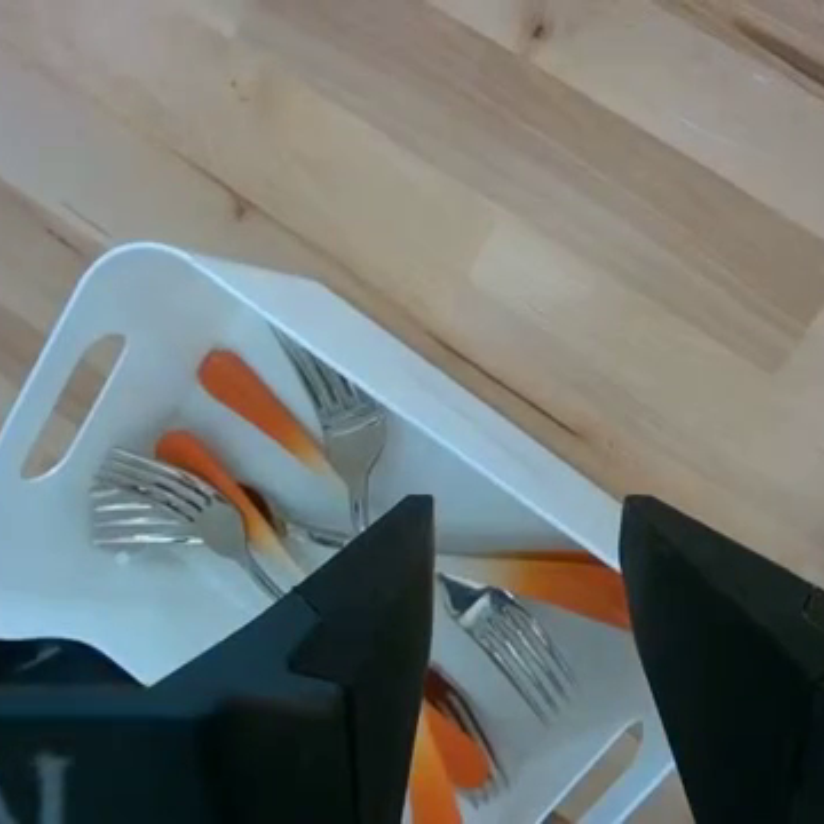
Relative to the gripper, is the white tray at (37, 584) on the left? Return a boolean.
true
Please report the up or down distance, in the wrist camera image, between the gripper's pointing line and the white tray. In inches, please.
3.3 down
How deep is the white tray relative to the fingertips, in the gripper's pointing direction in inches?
4.5
